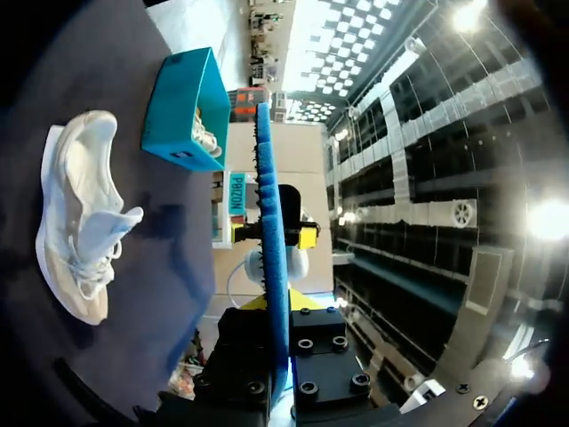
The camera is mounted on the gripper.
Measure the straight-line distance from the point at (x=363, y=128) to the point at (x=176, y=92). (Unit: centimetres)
772.7 cm
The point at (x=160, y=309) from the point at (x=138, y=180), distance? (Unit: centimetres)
34.3 cm
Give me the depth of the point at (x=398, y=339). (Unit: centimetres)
419.8 cm
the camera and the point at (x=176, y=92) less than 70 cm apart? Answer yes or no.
Yes
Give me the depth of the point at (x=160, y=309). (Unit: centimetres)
39.2 cm
